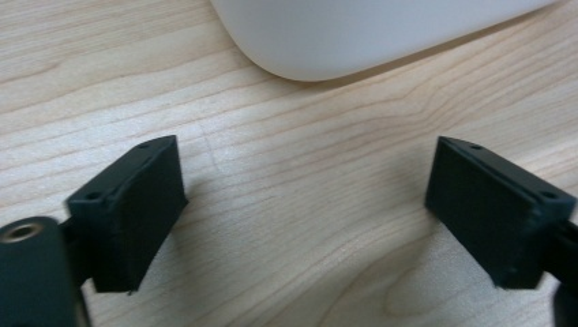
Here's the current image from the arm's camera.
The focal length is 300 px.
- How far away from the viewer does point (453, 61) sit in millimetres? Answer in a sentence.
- It's about 132 mm away.
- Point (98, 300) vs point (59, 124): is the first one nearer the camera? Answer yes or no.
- yes
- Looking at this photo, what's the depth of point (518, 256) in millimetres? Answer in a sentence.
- That's 65 mm.
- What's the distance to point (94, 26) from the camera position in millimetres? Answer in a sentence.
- It's about 136 mm away.
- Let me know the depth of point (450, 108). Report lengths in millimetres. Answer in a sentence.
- Point (450, 108) sits about 123 mm away.
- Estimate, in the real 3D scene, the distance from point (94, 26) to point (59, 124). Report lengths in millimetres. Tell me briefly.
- Around 51 mm.
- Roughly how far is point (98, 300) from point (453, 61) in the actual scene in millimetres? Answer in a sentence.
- They're about 167 mm apart.
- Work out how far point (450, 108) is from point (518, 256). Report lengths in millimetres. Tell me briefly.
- roughly 74 mm
